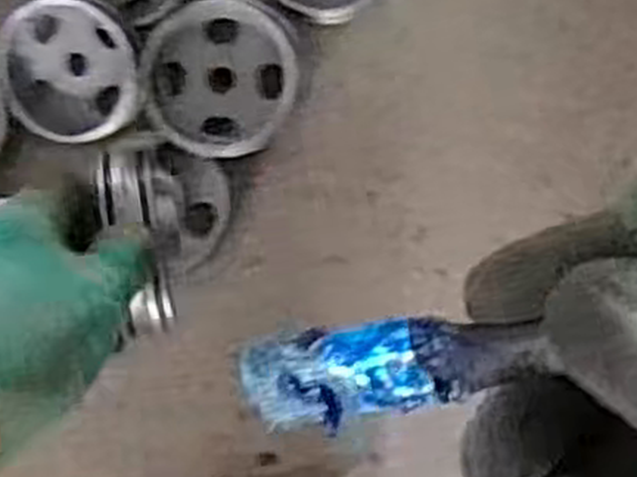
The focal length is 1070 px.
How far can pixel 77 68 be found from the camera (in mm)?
645

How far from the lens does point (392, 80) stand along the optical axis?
64.7cm

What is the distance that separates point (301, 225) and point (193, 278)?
0.237 ft

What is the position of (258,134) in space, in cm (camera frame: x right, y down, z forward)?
(-3.5, -6.1, 61.9)

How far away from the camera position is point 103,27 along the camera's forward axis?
617 millimetres

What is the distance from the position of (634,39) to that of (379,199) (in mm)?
177

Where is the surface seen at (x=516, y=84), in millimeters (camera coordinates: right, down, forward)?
(118, -93, 645)

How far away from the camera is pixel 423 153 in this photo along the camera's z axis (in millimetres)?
651

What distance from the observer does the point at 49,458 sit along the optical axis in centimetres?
65.6

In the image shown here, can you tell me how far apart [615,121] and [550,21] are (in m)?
0.07

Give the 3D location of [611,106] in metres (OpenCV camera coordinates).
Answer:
(0.172, -0.079, 0.643)

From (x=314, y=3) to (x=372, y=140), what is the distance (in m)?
0.09

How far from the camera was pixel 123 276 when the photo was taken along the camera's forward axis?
1.374 ft

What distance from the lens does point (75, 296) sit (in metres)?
0.40

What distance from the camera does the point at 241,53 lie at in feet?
2.05

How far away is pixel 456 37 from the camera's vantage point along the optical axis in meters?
0.65

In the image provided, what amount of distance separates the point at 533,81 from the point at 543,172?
0.06 metres
